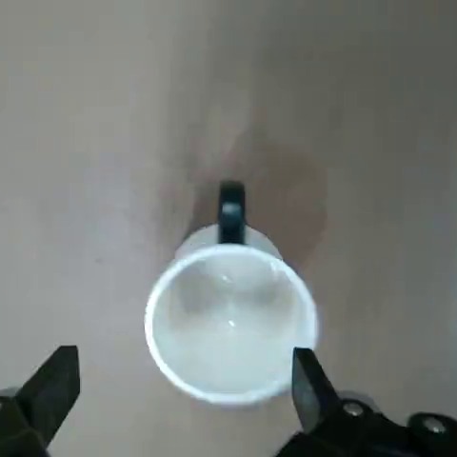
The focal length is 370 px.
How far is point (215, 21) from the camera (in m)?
0.25
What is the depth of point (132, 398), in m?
0.31
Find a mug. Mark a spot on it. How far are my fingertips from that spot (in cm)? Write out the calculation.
Where the fingertips would meet: at (187, 353), depth ≈ 15.6 cm
Mug: at (229, 309), depth ≈ 29.0 cm
Ahead = object depth − fingertip depth = 29.0 − 15.6 = 13.4 cm
Right of the fingertips ≈ 2.6 cm
Down from the fingertips ≈ 0.9 cm
Total distance = √(ahead² + right² + down²) = √(13.4² + 2.6² + 0.9²) = 13.7 cm
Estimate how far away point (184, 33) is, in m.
0.25
